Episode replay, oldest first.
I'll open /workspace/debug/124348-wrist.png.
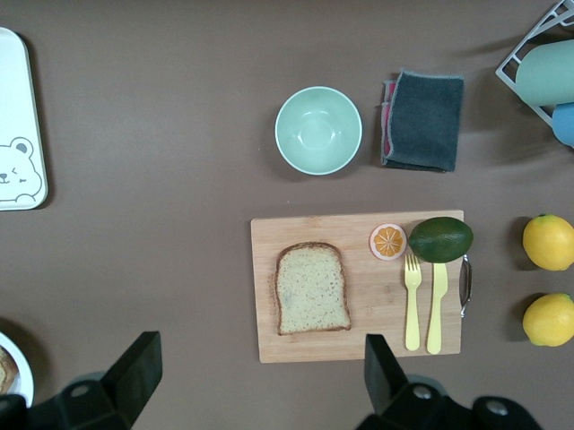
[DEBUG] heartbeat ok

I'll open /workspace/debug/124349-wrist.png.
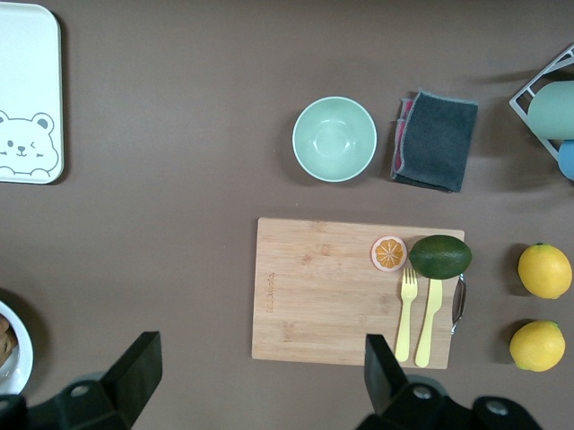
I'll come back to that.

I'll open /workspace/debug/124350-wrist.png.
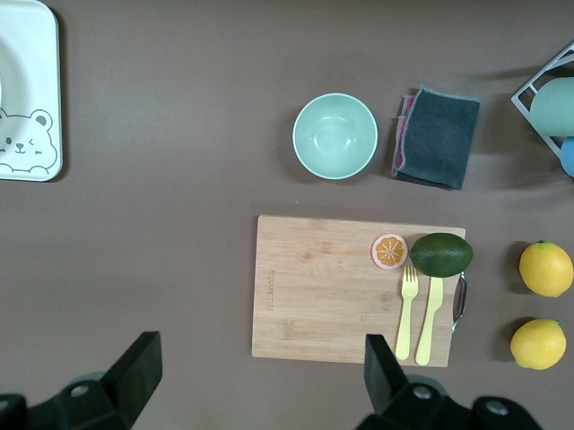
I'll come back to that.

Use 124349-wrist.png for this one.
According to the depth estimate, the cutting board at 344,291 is 56.1 centimeters from the camera.
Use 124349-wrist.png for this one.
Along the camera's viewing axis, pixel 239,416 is 60.4 centimeters out.
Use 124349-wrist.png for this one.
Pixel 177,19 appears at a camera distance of 52.8 centimeters.
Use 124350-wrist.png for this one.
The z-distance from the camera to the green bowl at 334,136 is 52.8 centimeters.
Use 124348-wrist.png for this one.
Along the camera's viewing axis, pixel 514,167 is 53.5 centimeters out.
